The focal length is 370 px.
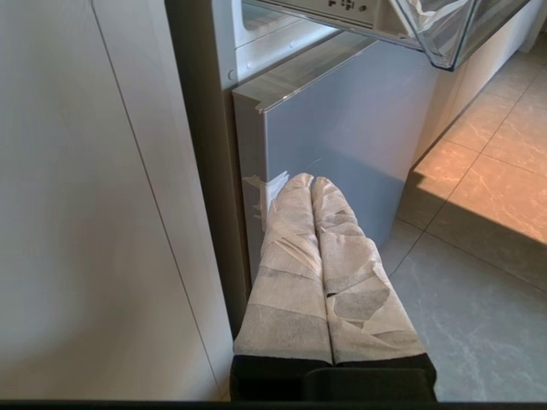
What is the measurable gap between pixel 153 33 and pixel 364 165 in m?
0.46

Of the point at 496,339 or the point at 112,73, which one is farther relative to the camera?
the point at 496,339

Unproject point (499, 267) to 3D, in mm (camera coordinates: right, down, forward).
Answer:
(705, 195, 1174)

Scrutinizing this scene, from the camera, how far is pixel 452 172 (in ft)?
4.86

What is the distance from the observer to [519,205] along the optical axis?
1361mm

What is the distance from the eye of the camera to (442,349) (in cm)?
99.6

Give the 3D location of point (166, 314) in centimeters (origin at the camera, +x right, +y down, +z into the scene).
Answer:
(-16.1, 16.2, 55.8)

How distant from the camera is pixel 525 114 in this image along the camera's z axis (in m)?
1.77

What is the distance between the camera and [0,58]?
10.21 inches

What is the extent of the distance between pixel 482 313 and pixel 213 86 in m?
1.03

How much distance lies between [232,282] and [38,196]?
0.41 m

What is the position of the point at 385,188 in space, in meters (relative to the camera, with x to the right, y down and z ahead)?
(0.265, -0.041, 0.902)

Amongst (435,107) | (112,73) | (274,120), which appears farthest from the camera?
(435,107)

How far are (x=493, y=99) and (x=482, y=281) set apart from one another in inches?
44.03

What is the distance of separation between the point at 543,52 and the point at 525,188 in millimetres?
1313

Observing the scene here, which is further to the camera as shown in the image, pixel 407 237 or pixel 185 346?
pixel 407 237

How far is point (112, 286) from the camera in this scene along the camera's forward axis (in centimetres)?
44.4

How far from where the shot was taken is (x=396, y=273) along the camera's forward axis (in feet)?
3.79

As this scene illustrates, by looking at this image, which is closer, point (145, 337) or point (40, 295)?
point (40, 295)

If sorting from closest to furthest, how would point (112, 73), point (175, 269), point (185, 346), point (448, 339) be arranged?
point (112, 73) < point (175, 269) < point (185, 346) < point (448, 339)

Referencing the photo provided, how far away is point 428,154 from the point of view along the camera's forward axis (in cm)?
155.2

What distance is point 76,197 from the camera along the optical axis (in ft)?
1.16

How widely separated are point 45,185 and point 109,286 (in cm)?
16.0
